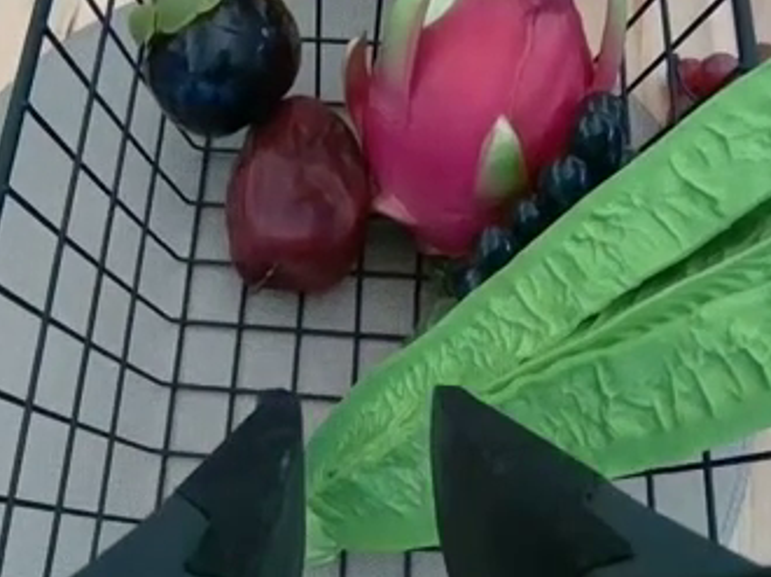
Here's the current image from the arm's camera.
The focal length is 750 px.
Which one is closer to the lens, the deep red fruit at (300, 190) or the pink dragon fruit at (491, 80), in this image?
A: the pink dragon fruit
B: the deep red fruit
A: the pink dragon fruit
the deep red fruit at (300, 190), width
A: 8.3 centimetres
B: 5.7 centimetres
B: 5.7 centimetres
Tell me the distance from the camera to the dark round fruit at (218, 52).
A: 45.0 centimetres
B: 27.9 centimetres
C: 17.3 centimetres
B: 27.9 centimetres
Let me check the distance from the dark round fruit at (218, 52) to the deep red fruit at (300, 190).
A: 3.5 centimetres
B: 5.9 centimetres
B: 5.9 centimetres
